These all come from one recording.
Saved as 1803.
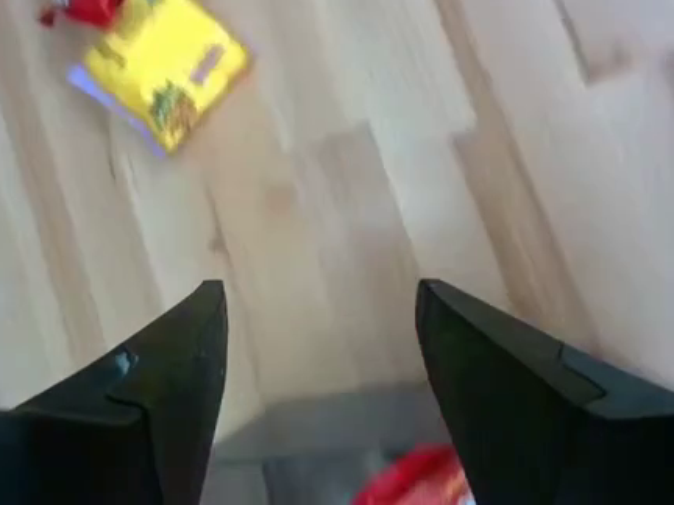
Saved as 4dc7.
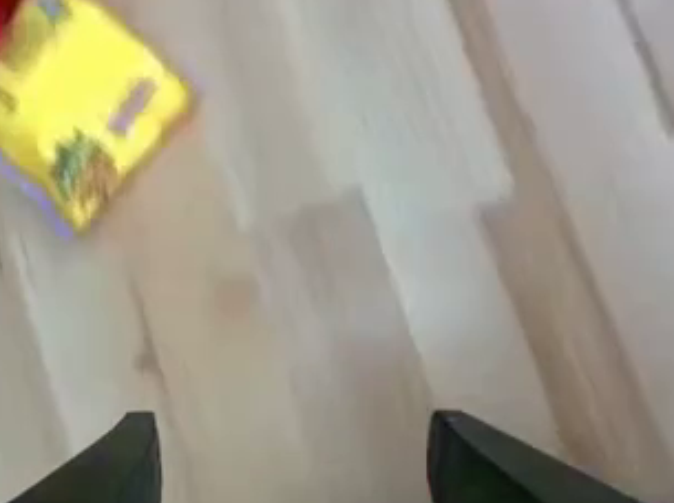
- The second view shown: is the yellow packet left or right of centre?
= left
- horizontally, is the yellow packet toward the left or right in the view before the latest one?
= left
